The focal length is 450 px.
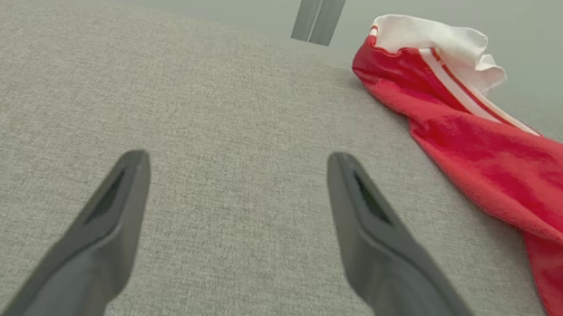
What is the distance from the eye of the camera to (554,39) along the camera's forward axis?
85.8 centimetres

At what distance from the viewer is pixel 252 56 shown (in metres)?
0.402

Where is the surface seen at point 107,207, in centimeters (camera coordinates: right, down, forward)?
(-3.4, 1.0, 8.5)

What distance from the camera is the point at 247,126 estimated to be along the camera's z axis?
30.3 centimetres

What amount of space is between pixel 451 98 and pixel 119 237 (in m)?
0.339

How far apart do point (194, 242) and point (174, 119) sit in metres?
0.101

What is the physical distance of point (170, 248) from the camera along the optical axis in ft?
0.699

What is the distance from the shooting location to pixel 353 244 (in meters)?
0.087

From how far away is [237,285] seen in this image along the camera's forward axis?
0.687 feet

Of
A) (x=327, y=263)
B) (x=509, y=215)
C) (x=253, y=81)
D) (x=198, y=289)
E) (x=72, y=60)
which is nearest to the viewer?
(x=198, y=289)

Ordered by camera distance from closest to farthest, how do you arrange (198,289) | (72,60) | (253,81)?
(198,289) → (72,60) → (253,81)

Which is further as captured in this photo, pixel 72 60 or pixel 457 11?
pixel 457 11

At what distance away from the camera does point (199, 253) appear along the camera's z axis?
8.49 inches

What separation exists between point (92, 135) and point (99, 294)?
0.671 ft

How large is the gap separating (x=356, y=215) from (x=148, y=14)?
1.324ft

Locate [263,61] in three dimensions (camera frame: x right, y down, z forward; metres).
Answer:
(-0.016, -0.088, 0.398)

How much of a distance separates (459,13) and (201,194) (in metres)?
0.728

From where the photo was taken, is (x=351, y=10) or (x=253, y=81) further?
(x=351, y=10)

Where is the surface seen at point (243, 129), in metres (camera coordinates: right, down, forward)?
(-0.026, -0.020, 0.300)

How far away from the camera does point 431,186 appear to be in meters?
0.306

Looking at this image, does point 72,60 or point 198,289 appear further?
point 72,60

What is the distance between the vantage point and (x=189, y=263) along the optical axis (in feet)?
0.690

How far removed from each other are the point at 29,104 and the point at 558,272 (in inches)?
12.56
